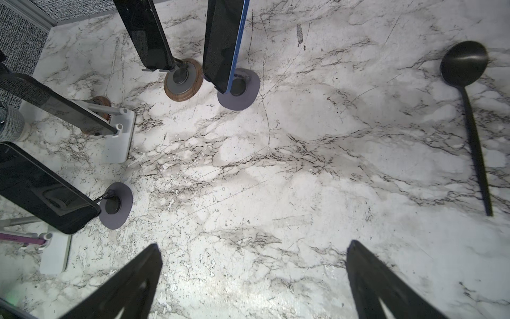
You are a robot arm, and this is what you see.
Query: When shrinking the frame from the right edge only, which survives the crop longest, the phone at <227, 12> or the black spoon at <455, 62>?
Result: the phone
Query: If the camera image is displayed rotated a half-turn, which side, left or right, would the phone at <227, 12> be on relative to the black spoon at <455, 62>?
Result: right
